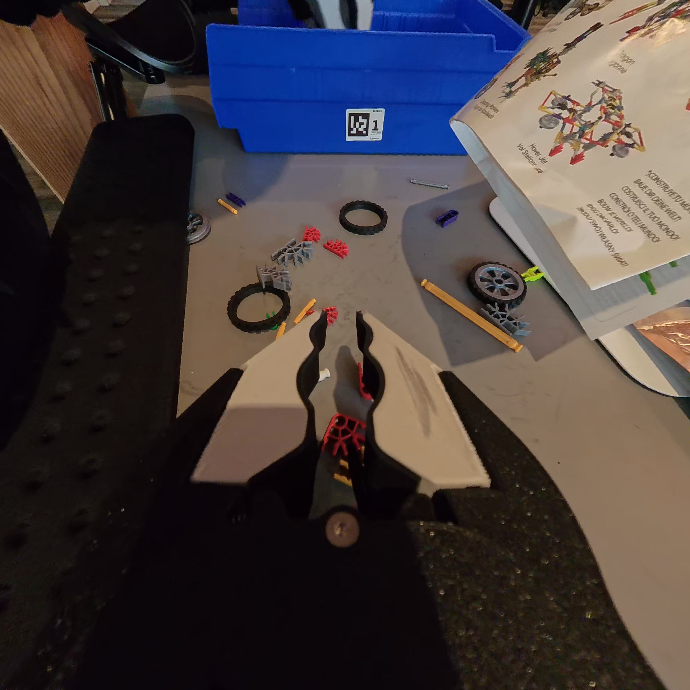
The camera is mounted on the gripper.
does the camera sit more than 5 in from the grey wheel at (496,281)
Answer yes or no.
Yes
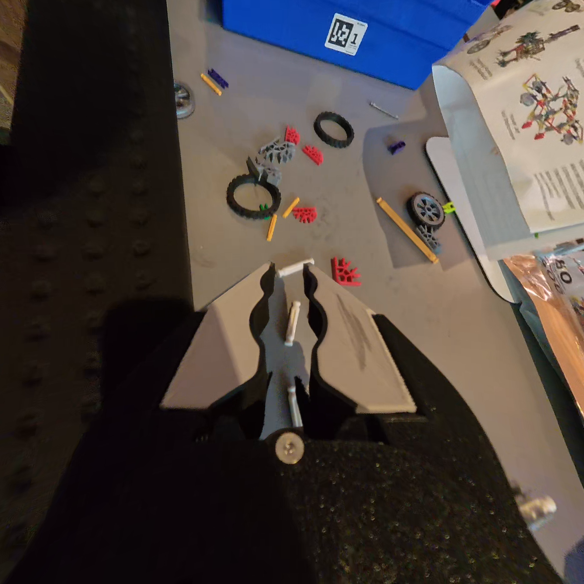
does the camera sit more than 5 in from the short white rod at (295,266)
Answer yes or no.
Yes
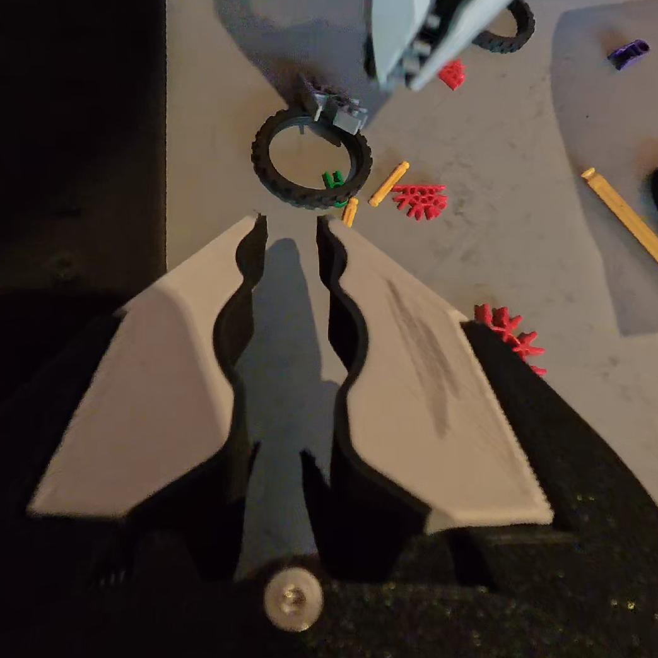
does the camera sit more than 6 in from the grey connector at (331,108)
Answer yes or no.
Yes
